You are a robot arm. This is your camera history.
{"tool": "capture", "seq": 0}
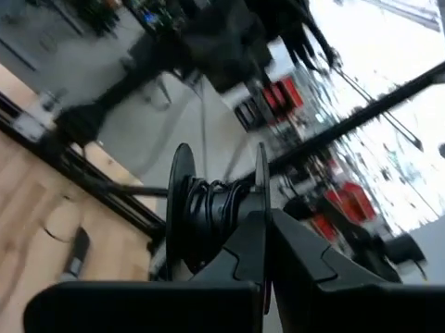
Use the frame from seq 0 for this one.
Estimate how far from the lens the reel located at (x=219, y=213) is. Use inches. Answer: Close to 4.9 in.
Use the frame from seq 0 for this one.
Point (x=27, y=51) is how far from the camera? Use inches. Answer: Close to 80.4 in.
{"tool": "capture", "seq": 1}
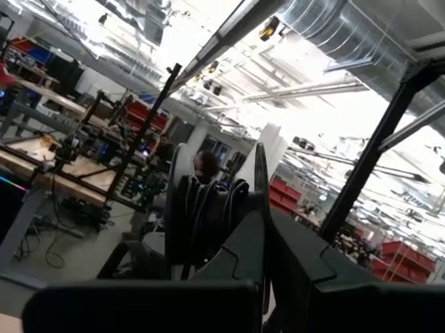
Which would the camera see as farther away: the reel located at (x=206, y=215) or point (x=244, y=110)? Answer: Point (x=244, y=110), it's more distant.
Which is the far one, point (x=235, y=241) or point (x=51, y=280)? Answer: That's point (x=51, y=280).
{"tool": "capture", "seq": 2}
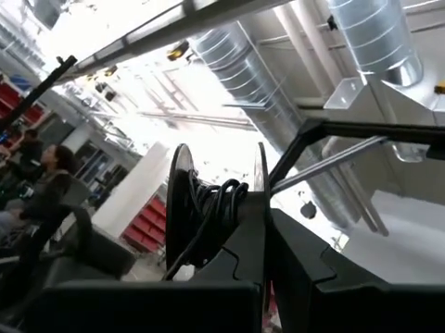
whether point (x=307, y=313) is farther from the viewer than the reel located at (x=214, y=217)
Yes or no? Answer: No
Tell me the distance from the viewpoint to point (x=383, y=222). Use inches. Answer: Point (x=383, y=222) sits about 129.8 in away.
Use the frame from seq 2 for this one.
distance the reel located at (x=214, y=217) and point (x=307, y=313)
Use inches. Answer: approx 2.5 in
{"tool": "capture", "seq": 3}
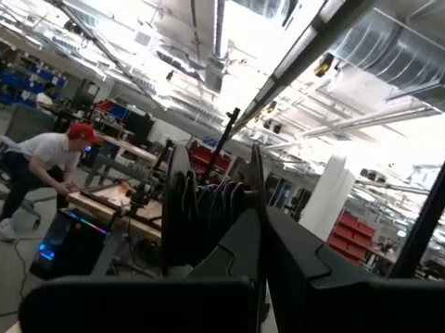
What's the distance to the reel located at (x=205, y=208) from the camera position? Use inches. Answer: Estimated at 4.7 in.
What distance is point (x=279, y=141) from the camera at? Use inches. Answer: Its depth is about 213.6 in.
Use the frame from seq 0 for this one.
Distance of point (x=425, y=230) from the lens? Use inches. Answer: The depth is 120.3 in.
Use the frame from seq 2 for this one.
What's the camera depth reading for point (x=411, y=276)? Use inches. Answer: Around 113.9 in.
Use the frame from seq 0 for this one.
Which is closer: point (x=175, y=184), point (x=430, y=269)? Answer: Point (x=175, y=184) is nearer the lens.
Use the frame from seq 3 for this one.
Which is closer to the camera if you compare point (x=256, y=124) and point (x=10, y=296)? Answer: Point (x=10, y=296) is closest.
